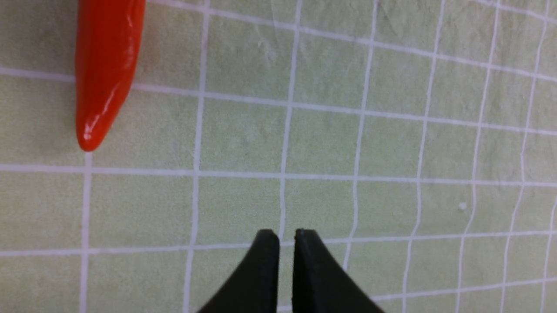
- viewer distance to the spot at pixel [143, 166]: 7.3 in
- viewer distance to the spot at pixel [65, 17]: 6.4 in
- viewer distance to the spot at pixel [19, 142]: 6.4 in
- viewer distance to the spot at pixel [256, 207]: 8.3 in
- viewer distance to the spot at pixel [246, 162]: 8.1 in
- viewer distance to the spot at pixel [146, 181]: 7.3 in
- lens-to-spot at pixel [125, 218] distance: 7.3 in
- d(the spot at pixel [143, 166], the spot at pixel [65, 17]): 2.8 in
